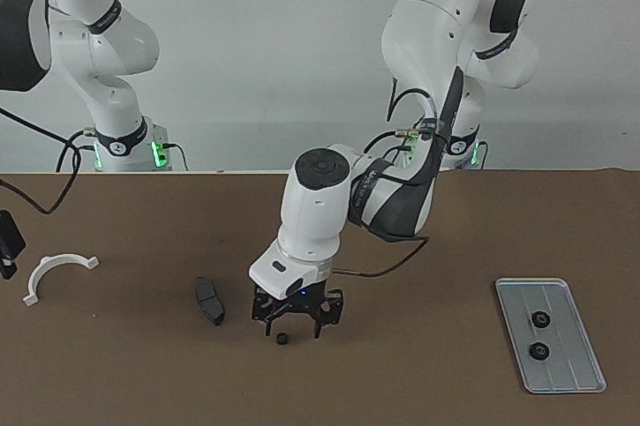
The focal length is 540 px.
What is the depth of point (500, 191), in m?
1.213
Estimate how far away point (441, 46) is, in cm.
73.2
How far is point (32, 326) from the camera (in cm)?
99.5
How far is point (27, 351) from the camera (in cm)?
96.7
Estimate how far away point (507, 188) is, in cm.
121.8
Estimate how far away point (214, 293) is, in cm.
104.0
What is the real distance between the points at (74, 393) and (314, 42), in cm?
127.0
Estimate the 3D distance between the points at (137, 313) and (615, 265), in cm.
95.7
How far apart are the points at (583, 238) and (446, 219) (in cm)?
28.4
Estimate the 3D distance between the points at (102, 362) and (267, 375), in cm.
29.3
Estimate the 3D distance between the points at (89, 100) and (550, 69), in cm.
145.8
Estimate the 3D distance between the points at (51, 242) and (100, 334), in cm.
25.7
